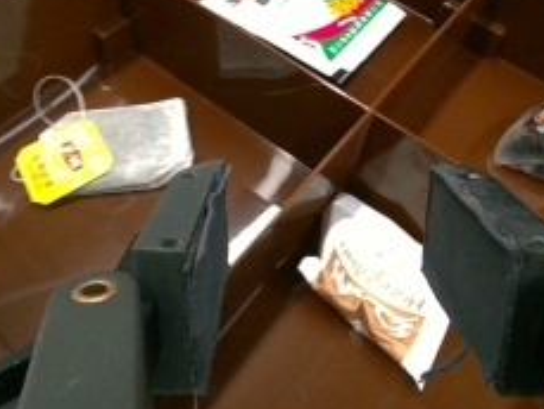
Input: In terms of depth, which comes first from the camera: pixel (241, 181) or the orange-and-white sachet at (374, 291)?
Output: The orange-and-white sachet at (374, 291).
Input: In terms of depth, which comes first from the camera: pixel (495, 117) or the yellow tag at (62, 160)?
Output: The yellow tag at (62, 160).
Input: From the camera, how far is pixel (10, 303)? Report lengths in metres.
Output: I'd say 0.176 metres.
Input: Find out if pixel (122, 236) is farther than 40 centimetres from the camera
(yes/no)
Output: no
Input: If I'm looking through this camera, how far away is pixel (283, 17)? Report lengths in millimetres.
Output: Roughly 250 millimetres.
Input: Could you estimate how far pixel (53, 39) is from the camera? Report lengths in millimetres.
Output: Close to 204 millimetres.
